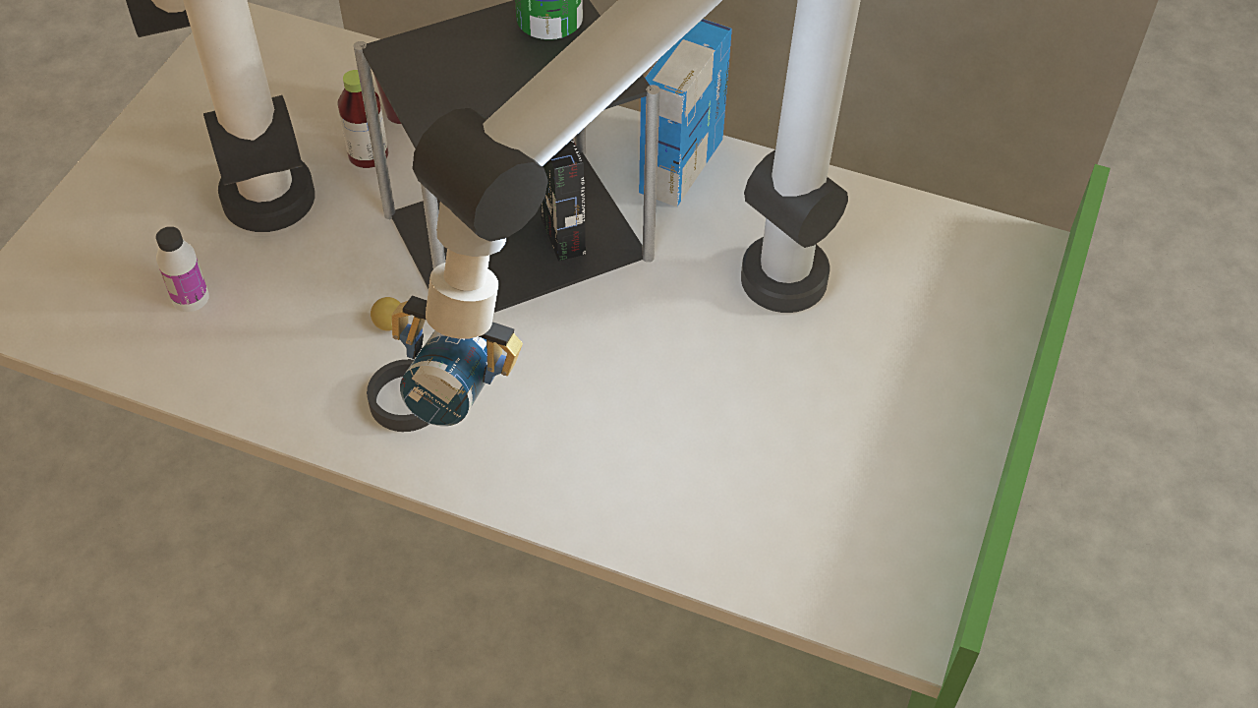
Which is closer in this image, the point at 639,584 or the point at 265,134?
the point at 639,584

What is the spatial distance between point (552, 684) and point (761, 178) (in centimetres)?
105.1

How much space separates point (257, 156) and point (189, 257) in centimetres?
15.9

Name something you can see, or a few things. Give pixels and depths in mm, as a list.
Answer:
- box [688,108]: 1869 mm
- bottle [357,122]: 1961 mm

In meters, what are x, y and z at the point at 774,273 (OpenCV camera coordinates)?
(0.186, -0.102, 1.858)

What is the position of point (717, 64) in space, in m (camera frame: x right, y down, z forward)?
(0.117, -0.379, 1.913)

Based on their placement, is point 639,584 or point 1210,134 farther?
point 1210,134

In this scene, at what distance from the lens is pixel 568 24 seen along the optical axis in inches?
68.27

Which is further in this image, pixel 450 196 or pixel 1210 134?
pixel 1210 134

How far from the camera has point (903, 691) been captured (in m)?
2.427

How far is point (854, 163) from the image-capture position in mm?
2459

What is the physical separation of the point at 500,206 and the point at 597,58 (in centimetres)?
16.2

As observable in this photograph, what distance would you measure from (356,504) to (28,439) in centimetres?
64.1

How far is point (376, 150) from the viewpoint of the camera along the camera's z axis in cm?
186.9

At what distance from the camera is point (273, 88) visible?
2.127 meters

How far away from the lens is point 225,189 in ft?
6.414

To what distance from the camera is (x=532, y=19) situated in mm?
1723

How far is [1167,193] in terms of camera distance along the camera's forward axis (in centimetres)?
312.7
